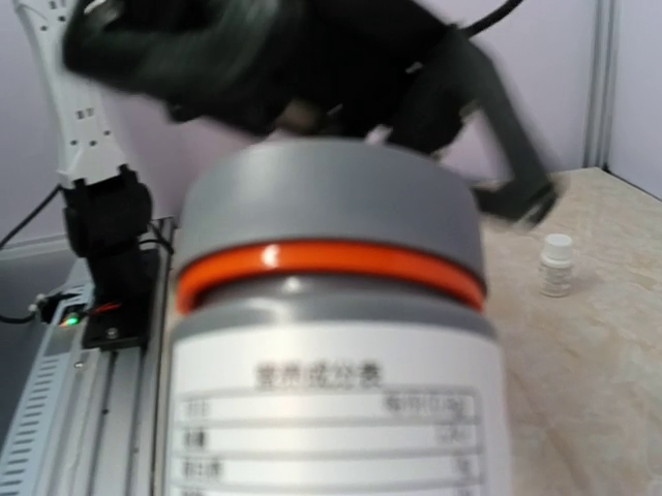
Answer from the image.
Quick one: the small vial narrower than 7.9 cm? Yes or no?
Yes.
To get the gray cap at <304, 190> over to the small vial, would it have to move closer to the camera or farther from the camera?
farther
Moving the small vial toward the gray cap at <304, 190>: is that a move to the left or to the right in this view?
left
